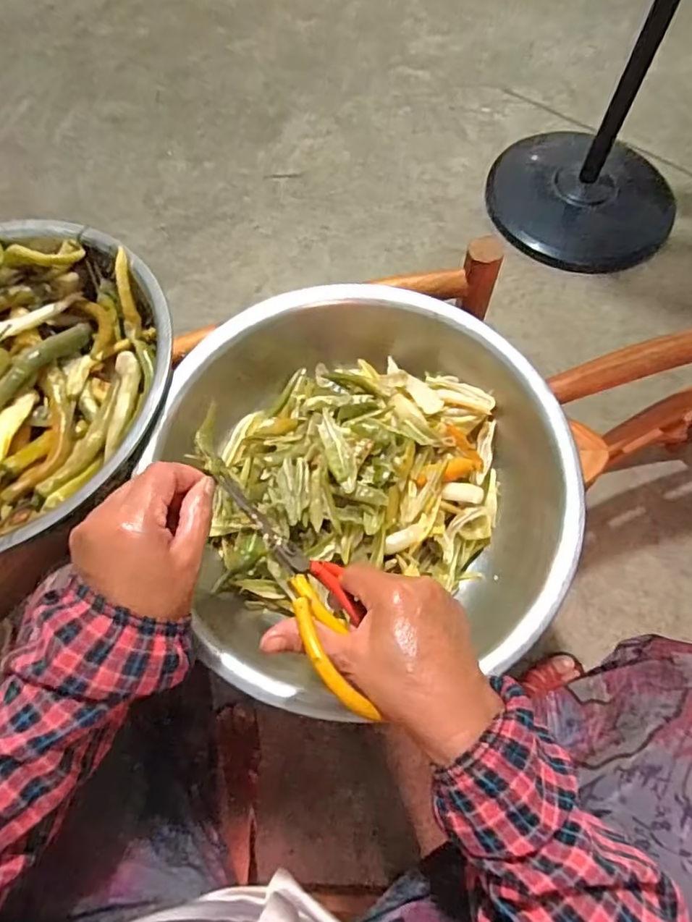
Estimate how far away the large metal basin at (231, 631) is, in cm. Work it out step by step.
Opposite edges: (136, 468), (579, 468)
Actual size ≈ 38.7 cm
Apparent size = 579 - 136 = 443 px
Focal length ≈ 570 px
Depth = focal length * actual size / apparent size = 570 * 38.7 / 443 = 49.8 cm
